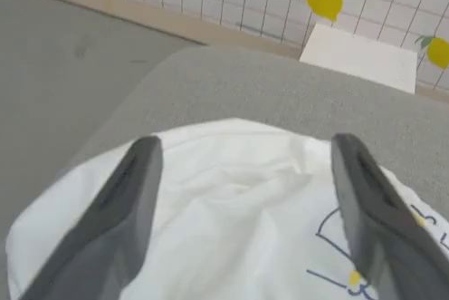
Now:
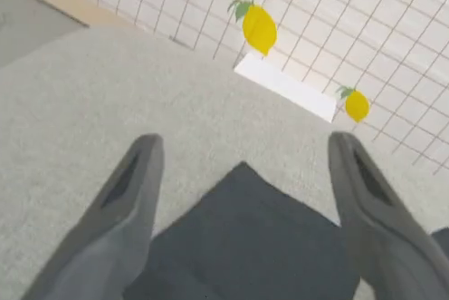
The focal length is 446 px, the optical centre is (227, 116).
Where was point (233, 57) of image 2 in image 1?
[302, 30]
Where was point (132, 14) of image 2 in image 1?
[196, 9]
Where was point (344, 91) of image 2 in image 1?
[424, 40]
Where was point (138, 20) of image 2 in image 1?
[203, 14]
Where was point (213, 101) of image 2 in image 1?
[300, 106]
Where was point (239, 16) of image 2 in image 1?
out of view
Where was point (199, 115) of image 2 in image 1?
[291, 123]
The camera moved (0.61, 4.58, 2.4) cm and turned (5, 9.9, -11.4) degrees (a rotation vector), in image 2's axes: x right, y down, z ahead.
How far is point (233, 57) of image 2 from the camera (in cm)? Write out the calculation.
Same point in image 1: (302, 30)
Lens distortion: small
Without the rotation = (302, 30) rotated by (-5, -9.9, 11.4) degrees = (235, 79)
Shift in y = 79 - 57 = 22 px
Pixels from centre = 79 - 116 = -37 px
Depth = (focal length * move down - pixels from centre * move ahead) / shift = (446 * 4.58 - (-37) * 2.4) / 22 = (2042.68 - (-88.8)) / 22 = 2131.48 / 22 = 96.9 cm
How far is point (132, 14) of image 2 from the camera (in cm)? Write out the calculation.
Same point in image 1: (196, 9)
Lens distortion: small
Without the rotation = (196, 9) rotated by (-5, -9.9, 11.4) degrees = (137, 36)
Shift in y = 36 - 14 = 22 px
Pixels from centre = 36 - 116 = -80 px
Depth = (focal length * move down - pixels from centre * move ahead) / shift = (446 * 4.58 - (-80) * 2.4) / 22 = (2042.68 - (-192)) / 22 = 2234.68 / 22 = 101.6 cm
